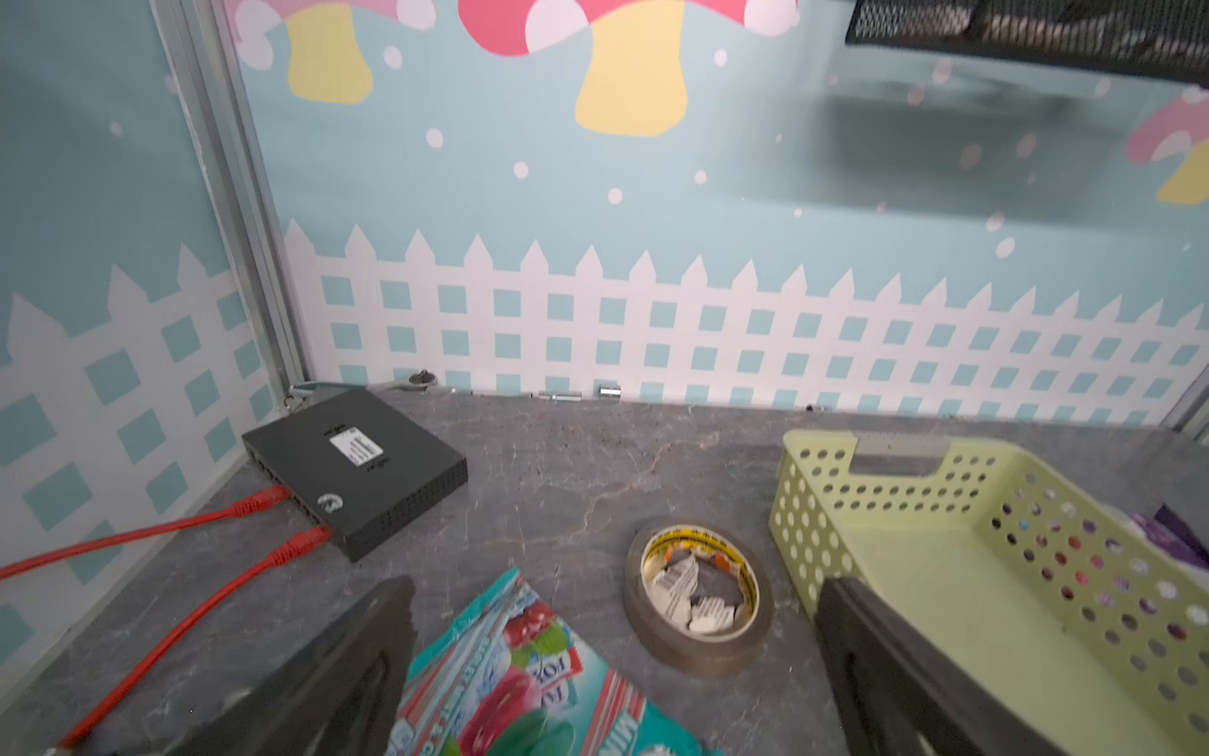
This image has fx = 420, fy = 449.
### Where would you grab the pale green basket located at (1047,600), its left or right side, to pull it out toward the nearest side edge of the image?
Right

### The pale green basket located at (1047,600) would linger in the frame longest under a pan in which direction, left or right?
Right

